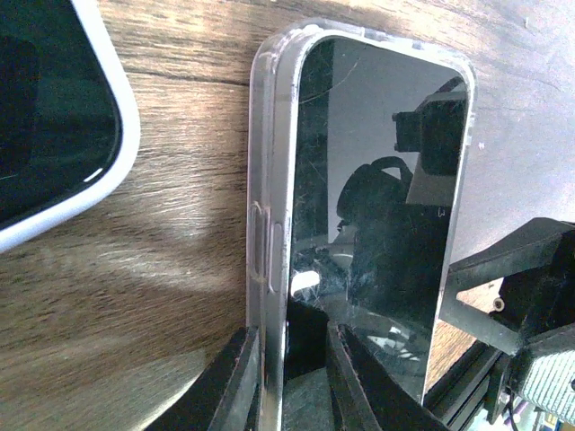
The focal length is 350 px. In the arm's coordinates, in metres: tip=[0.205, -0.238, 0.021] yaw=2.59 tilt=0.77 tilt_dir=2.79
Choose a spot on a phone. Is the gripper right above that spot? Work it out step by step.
Phone: at (362, 111)
Going straight down, the gripper lands at: (293, 346)
Error right in the picture ≈ 0.019 m
Error up in the picture ≈ 0.061 m
Picture right, in the arm's axes = (cos(yaw), sin(yaw)) = (cos(2.59), sin(2.59)) = (-0.852, 0.524)
Picture up, in the arm's axes = (-sin(yaw), cos(yaw)) = (-0.524, -0.852)
Move = error right * picture right + error up * picture up = 0.019 * (-0.852, 0.524) + 0.061 * (-0.524, -0.852) = (-0.048, -0.042) m
Goal = tip + move = (0.205, -0.238) + (-0.048, -0.042) = (0.157, -0.280) m
Distance to move = sqrt((-0.048)^2 + (-0.042)^2) = 0.064 m
Lined up (within 0.02 m)? 0.064 >= 0.02, so no
